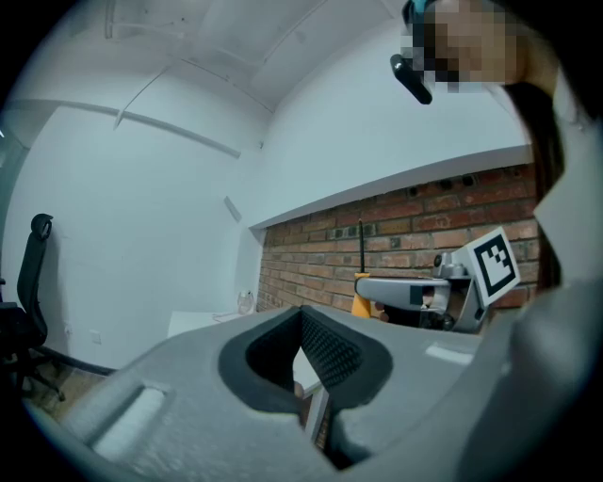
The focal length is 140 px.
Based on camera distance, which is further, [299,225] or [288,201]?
[299,225]

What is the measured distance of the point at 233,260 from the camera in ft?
3.520

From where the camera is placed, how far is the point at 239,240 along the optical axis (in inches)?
41.93

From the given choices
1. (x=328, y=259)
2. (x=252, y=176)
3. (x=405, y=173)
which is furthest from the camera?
(x=252, y=176)

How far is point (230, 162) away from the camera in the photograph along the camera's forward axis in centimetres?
118.2

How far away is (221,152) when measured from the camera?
1126 millimetres

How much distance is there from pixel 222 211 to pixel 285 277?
78.6 cm

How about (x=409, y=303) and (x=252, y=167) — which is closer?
(x=409, y=303)

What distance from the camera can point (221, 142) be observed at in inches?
42.43

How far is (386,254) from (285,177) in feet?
2.206

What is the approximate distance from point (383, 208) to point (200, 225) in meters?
1.217

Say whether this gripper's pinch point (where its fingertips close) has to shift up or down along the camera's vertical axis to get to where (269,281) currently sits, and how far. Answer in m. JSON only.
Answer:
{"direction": "down", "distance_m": 0.246}

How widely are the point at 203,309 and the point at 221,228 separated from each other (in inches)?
26.50

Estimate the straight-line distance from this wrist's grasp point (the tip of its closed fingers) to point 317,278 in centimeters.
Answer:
58.2

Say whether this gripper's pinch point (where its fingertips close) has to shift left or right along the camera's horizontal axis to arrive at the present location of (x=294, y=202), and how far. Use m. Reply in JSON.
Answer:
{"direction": "left", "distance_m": 0.041}

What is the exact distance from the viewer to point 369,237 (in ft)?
1.692

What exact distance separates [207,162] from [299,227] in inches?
40.75

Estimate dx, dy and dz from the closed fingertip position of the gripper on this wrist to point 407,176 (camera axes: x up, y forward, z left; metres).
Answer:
(0.238, 0.229, -0.303)

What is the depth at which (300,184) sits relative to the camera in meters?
0.674

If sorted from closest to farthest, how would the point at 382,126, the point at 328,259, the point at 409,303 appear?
the point at 409,303 < the point at 382,126 < the point at 328,259

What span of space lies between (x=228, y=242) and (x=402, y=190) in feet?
4.006

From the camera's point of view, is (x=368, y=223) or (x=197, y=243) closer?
(x=368, y=223)

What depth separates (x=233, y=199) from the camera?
105.7cm

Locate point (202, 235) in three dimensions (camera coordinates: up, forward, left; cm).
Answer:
(2.9, 98.9, 78.0)

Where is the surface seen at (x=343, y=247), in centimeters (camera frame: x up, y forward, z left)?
(-3.3, 59.8, -18.2)

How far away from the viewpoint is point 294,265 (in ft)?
2.686

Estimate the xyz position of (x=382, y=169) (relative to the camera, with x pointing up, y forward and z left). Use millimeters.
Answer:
(210, 369, -246)
